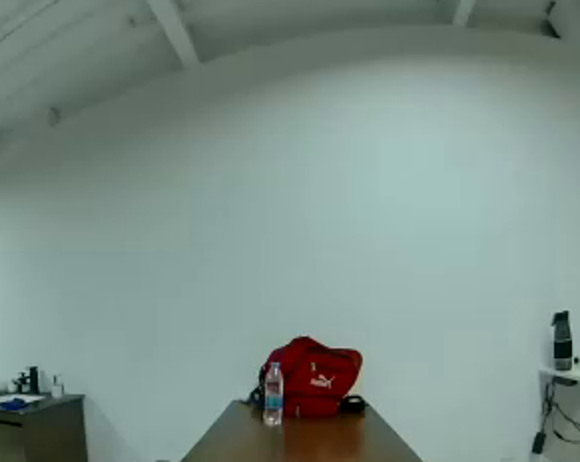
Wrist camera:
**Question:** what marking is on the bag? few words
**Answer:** white Puma logo

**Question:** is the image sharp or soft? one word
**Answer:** soft

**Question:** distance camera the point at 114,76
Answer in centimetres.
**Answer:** ~183 centimeters

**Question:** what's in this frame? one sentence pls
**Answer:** A red backpack and a clear plastic bottle sit on a brown table in front of a plain white wall, with a dark cabinet at the left and a white shelf holding a dark bottle at the right.

